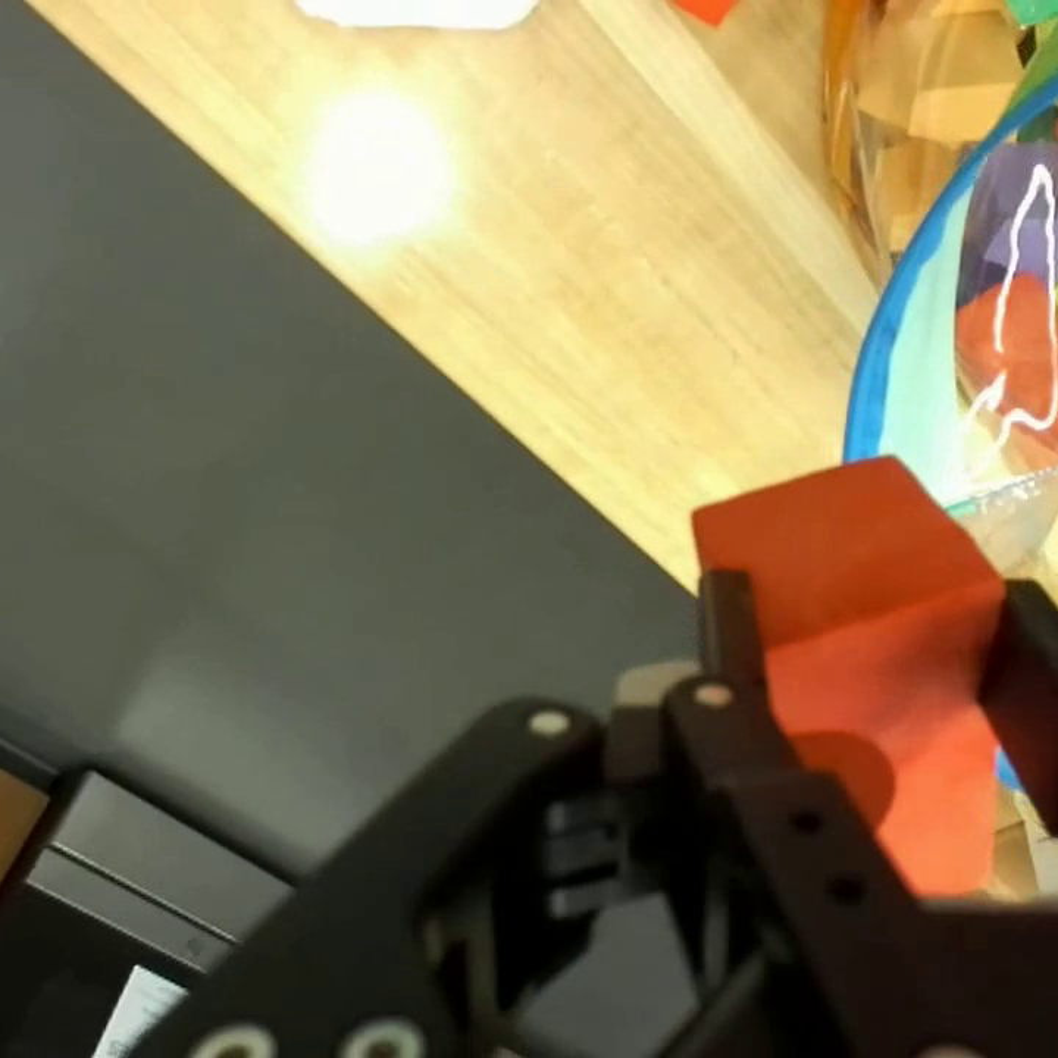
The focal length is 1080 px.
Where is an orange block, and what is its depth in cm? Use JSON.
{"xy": [880, 589], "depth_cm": 15.9}
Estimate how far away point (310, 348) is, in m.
1.711
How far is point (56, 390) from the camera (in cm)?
178.5
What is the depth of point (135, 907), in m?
2.288
